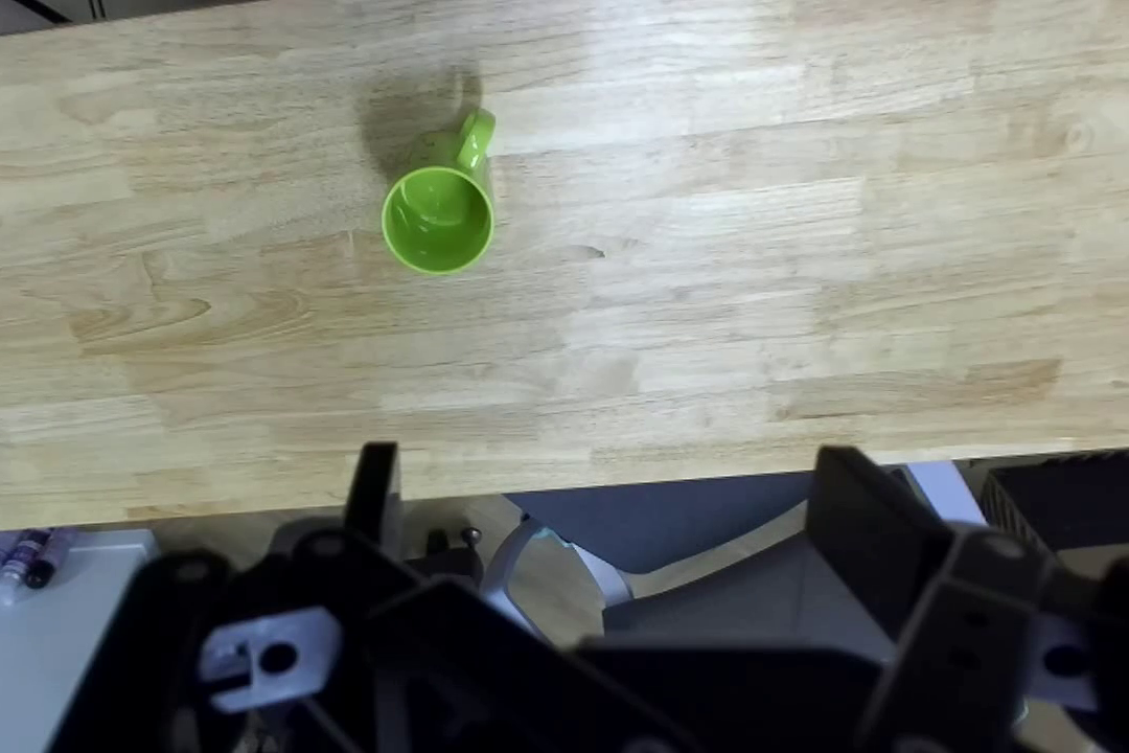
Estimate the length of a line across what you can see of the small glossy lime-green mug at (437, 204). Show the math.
Physical size ~ 11.8 cm
Edge pixels: (437, 273), (438, 132)
Size in the image = sqrt((438 - 437)**2 + (273 - 132)**2) = 141 px
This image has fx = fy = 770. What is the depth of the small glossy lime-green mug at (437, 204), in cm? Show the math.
Depth = focal length * physical size / size in the image = 770 * 11.8 / 141 = 64.4 cm
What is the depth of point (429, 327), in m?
0.74
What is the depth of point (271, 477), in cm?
85.2
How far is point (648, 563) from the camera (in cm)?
122.9
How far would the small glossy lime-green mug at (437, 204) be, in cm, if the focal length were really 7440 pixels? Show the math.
Depth = focal length * physical size / size in the image = 7440 * 11.8 / 141 = 622.6 cm
